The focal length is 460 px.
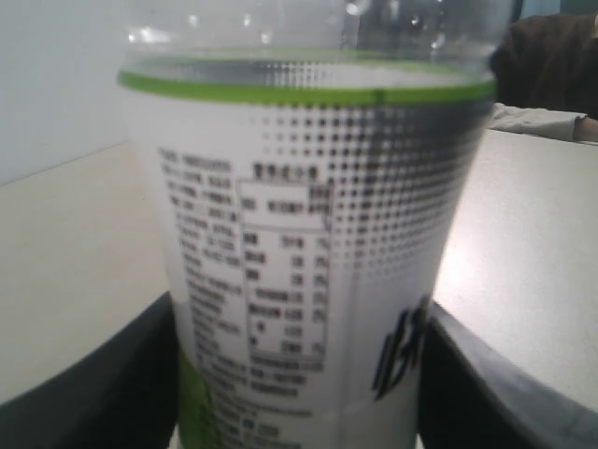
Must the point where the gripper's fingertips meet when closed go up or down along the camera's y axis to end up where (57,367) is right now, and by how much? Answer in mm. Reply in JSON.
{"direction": "down", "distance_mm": 37}

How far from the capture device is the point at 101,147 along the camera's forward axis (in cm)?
43.7

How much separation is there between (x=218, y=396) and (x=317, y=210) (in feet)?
0.131

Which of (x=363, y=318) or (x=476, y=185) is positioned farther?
(x=476, y=185)

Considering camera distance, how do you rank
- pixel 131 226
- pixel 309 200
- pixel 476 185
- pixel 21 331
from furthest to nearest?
pixel 476 185
pixel 131 226
pixel 21 331
pixel 309 200

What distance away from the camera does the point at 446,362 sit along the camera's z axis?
0.297 feet

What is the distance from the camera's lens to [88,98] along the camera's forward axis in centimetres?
40.6

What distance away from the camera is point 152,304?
10.6 centimetres

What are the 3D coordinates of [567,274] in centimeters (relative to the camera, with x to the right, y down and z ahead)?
(17.4, 4.5, 29.8)

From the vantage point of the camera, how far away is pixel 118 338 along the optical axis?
0.090 metres

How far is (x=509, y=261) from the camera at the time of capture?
1.012ft

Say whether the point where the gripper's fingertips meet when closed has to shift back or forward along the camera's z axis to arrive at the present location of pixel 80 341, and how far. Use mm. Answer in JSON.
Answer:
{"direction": "forward", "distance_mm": 93}

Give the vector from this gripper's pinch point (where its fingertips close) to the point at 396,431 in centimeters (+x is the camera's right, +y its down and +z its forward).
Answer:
(1.8, 1.3, -2.8)

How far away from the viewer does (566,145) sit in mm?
632

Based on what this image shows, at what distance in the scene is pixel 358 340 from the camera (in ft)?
0.250

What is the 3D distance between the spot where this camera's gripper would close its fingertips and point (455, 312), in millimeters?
158

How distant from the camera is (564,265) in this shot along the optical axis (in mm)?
310

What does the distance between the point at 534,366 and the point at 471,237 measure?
0.136m

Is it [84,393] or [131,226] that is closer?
[84,393]

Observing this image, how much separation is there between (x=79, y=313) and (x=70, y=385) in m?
0.175

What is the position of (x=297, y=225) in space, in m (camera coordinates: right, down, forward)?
(0.000, 0.003, 0.065)

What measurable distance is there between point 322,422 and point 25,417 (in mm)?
46

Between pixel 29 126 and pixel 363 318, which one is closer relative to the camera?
pixel 363 318

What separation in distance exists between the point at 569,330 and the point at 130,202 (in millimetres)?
301

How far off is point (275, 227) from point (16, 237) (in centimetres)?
29.2

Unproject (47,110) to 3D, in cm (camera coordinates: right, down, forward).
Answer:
(-20.1, -7.5, 37.3)

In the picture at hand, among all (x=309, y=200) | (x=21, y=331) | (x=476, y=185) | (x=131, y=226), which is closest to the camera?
(x=309, y=200)
